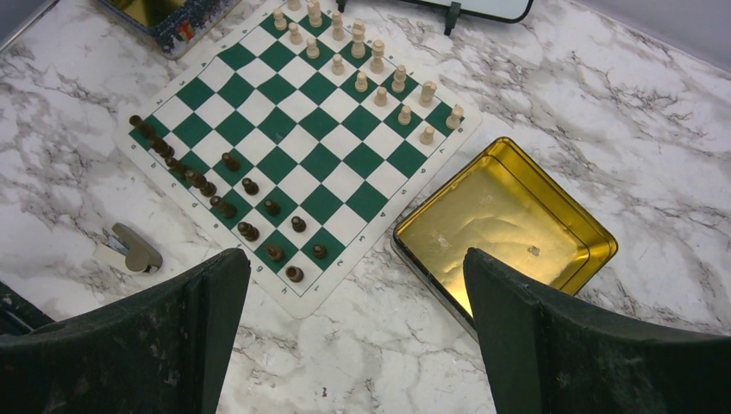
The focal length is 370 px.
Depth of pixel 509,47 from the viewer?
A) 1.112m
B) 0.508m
B)

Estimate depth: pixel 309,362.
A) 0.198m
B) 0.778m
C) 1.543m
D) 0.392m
D)

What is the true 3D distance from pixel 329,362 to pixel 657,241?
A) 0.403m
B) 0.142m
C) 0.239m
A)

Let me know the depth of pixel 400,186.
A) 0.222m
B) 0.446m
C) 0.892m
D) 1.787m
B)

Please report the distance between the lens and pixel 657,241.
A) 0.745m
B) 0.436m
B)

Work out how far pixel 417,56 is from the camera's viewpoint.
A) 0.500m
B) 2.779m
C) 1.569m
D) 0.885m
A)

